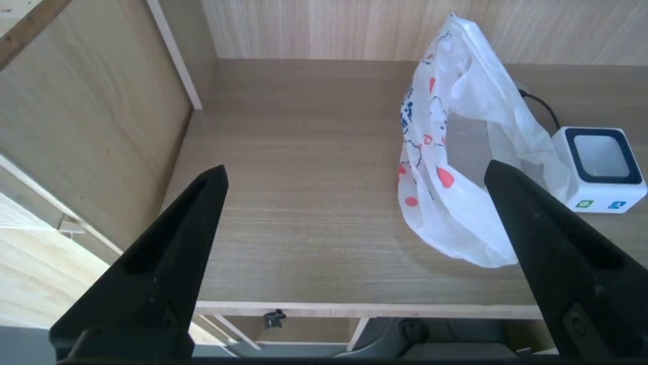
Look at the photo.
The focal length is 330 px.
What's the spatial distance between the scanner at (602, 162) and the bag at (456, 172)?
A) 65 mm B) 121 mm C) 226 mm
C

Which one is more distant from the lens: the scanner at (602, 162) or the bag at (456, 172)?
A) the bag B) the scanner
B

If I'm looking through this camera, how far away is the surface at (381, 79)?
A) 572 mm B) 1019 mm
A

Which lies at a shorter distance from the camera: the surface at (117, 340) or the surface at (538, 338)?
A) the surface at (117, 340) B) the surface at (538, 338)
A

Which of these two is further from the camera: the surface at (561, 339), the surface at (70, 68)?
A) the surface at (70, 68) B) the surface at (561, 339)
A

the depth at the surface at (336, 97)?
A) 312 mm B) 550 mm
B

Compute the depth of the surface at (530, 211) in camera coordinates.
A) 38 mm B) 97 mm C) 61 mm
B

